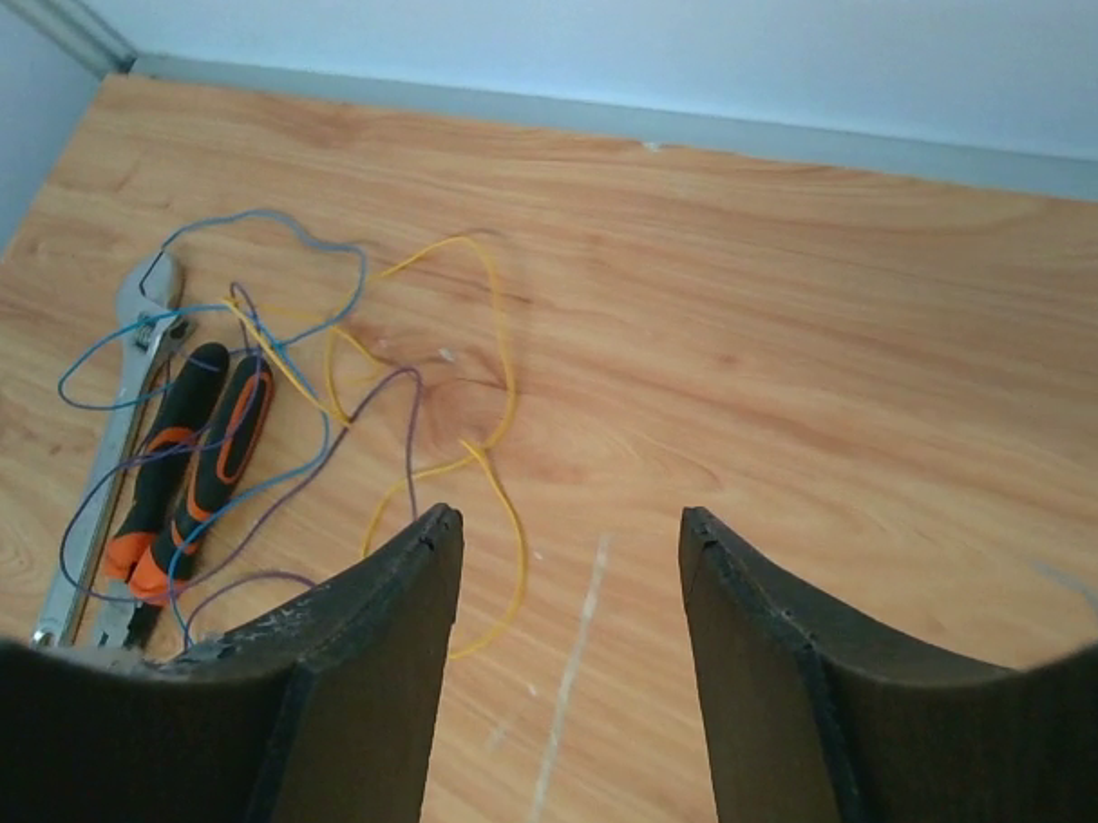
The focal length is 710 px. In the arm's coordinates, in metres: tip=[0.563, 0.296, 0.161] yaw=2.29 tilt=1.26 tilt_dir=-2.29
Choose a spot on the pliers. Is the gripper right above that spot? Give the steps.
Pliers: at (174, 498)
Spot straight below the gripper: (686, 601)
Gap right in the picture ≈ -0.274 m
Gap up in the picture ≈ 0.063 m
Picture right, in the arm's axes = (cos(yaw), sin(yaw)) = (cos(2.29), sin(2.29)) = (-0.659, 0.752)
Picture up, in the arm's axes = (-sin(yaw), cos(yaw)) = (-0.752, -0.659)
Move = gap right · picture right + gap up · picture up = -0.274 · (-0.659, 0.752) + 0.063 · (-0.752, -0.659) = (0.133, -0.248) m
Goal = tip + move = (0.563, 0.296) + (0.133, -0.248) = (0.696, 0.048) m
Distance to move = √(0.133² + (-0.248)²) = 0.281 m
Lined up (within 0.02 m)? 0.281 ≥ 0.02, so no
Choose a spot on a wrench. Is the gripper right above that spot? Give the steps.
Wrench: at (151, 290)
Spot straight below the gripper: (686, 601)
Gap right in the picture ≈ -0.313 m
Gap up in the picture ≈ 0.193 m
Picture right, in the arm's axes = (cos(yaw), sin(yaw)) = (cos(2.29), sin(2.29)) = (-0.659, 0.752)
Picture up, in the arm's axes = (-sin(yaw), cos(yaw)) = (-0.752, -0.659)
Move = gap right · picture right + gap up · picture up = -0.313 · (-0.659, 0.752) + 0.193 · (-0.752, -0.659) = (0.061, -0.363) m
Goal = tip + move = (0.563, 0.296) + (0.061, -0.363) = (0.624, -0.067) m
Distance to move = √(0.061² + (-0.363)²) = 0.368 m
Lined up (within 0.02 m)? 0.368 ≥ 0.02, so no
